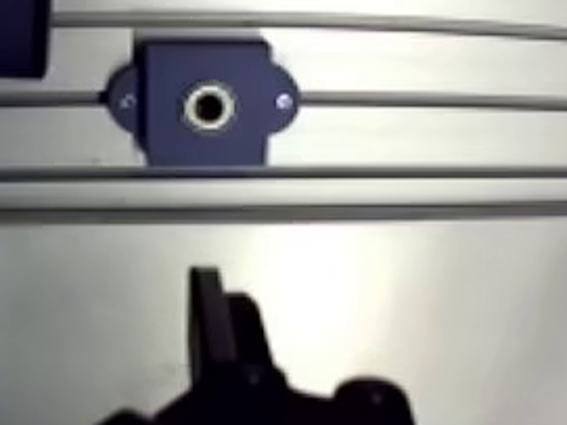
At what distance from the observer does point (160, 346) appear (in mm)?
551

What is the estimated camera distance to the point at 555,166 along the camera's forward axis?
1.876 ft

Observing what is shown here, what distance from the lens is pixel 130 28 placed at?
1.553 ft

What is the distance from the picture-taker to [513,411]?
63.3cm

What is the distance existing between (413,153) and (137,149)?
185 millimetres

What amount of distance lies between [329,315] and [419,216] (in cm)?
9.3

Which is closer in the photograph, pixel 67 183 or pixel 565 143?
pixel 67 183

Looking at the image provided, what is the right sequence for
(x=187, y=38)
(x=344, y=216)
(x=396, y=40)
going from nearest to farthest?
(x=187, y=38) → (x=396, y=40) → (x=344, y=216)

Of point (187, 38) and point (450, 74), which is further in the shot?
point (450, 74)

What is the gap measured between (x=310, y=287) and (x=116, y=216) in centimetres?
14.2

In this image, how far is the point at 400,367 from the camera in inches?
23.31

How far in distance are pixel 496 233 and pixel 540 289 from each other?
0.07m

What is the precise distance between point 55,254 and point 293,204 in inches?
6.35

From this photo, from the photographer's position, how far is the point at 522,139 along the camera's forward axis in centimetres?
55.4

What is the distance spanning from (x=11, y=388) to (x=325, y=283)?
0.768ft

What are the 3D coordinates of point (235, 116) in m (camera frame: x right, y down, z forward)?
(-0.029, -0.058, 0.480)

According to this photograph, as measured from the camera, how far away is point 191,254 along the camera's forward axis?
0.53m

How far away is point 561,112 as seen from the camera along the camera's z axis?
553mm

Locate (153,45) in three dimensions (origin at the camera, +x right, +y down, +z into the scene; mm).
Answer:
(-74, -98, 457)

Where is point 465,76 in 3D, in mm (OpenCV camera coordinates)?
(124, -90, 527)

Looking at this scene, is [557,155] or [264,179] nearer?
[264,179]

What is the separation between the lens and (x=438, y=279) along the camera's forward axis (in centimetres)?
56.9

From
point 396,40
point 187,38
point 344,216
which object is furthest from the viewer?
point 344,216
